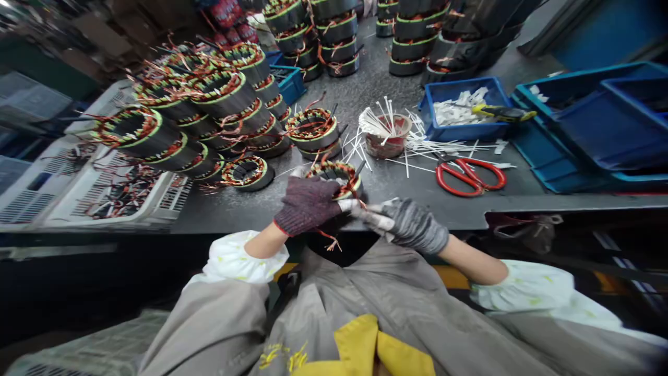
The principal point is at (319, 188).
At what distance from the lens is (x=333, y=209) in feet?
0.862

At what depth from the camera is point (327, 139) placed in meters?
0.375

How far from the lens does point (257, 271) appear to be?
9.85 inches

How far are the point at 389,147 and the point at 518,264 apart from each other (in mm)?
335

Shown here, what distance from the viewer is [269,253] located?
0.848 ft

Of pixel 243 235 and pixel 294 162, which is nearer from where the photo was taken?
pixel 243 235

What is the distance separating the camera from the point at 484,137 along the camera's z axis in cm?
37.2

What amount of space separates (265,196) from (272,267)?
221 mm

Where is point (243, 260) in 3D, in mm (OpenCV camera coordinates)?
(-117, 146, 254)

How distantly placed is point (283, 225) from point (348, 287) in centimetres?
21.9

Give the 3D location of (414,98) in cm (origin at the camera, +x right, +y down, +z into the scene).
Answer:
(27.9, -35.1, 48.8)

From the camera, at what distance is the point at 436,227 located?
26.6cm

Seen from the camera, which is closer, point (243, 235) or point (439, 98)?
point (243, 235)

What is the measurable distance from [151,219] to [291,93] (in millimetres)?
703

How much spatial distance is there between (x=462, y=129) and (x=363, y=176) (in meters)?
0.244

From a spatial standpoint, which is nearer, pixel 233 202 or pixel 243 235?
pixel 243 235

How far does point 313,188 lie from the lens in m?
0.246

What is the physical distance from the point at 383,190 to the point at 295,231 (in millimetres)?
234

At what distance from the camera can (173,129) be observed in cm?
33.8

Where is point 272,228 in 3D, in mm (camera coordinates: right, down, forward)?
(-73, 82, 257)

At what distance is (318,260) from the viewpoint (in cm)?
48.5
